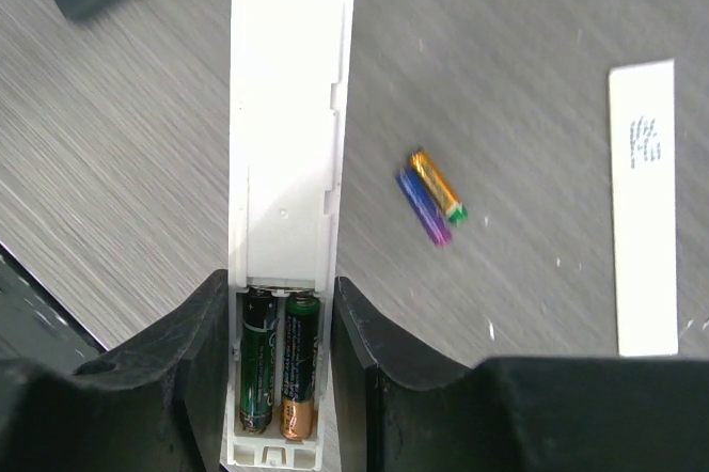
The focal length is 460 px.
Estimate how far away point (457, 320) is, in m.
0.257
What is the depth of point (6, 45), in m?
0.259
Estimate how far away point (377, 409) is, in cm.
7.0
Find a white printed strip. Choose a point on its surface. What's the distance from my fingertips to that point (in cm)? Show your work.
Where the fingertips would meet: at (281, 281), depth ~ 14.9 cm
White printed strip: at (642, 83), depth ~ 22.8 cm
Ahead = object depth - fingertip depth = 22.8 - 14.9 = 7.9 cm
Right of the fingertips ~ 17.9 cm
Down from the fingertips ~ -9.0 cm
Total distance = sqrt(ahead**2 + right**2 + down**2) = sqrt(7.9**2 + 17.9**2 + (-9.0)**2) = 21.5 cm
